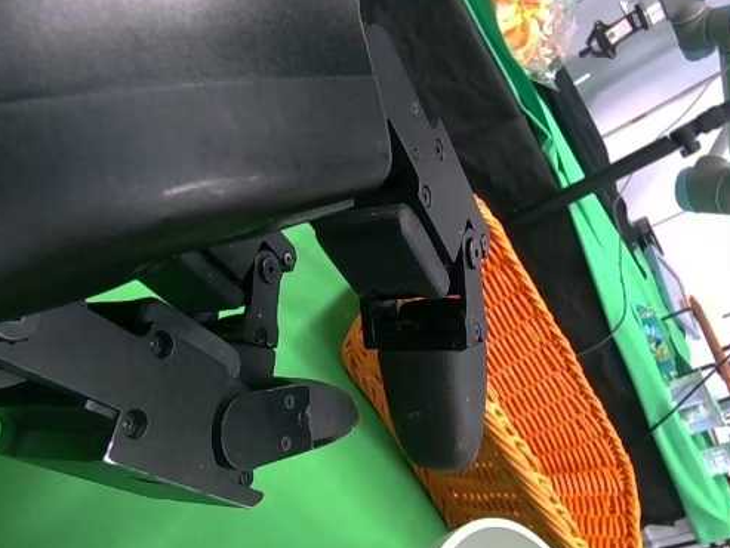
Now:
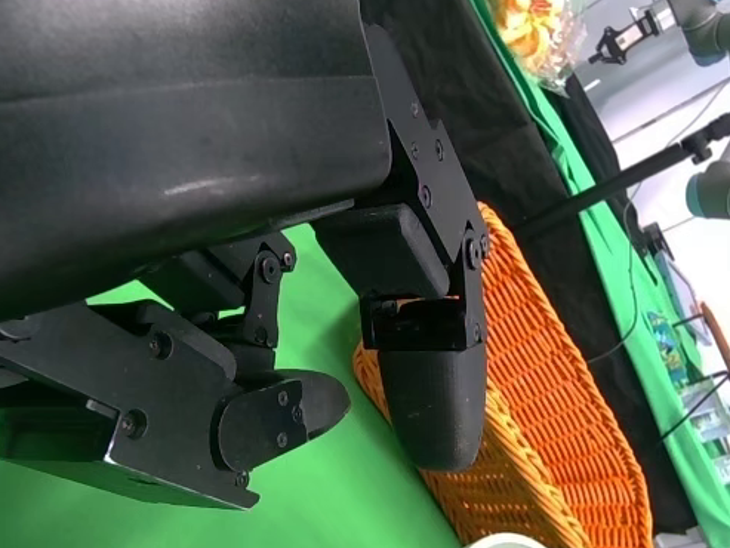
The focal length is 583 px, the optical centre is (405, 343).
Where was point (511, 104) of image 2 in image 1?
[502, 97]
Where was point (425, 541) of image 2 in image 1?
[413, 528]
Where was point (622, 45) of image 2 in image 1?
[612, 39]
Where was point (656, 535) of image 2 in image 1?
[645, 526]
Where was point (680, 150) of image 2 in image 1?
[669, 142]
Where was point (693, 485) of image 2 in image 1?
[681, 476]
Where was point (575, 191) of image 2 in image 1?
[564, 184]
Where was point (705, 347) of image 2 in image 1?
[694, 340]
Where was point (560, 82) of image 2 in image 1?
[550, 74]
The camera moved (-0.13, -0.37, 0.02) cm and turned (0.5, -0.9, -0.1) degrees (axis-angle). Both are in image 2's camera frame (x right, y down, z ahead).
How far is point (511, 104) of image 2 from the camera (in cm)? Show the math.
In image 1: (502, 97)
Lens distortion: small
Corrected for the turn = (502, 97) rotated by (-0.5, 0.9, 0.1) degrees = (511, 102)
Disparity in y = 102 - 104 = -2 px, too small to triangulate
Estimated depth ≈ 78.2 cm
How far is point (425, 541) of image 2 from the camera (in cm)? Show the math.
In image 1: (413, 528)
Lens distortion: small
Corrected for the turn = (413, 528) rotated by (-0.5, 0.9, 0.1) degrees = (422, 534)
Disparity in y = 534 - 541 = -7 px, too small to triangulate
Estimated depth ≈ 34.9 cm
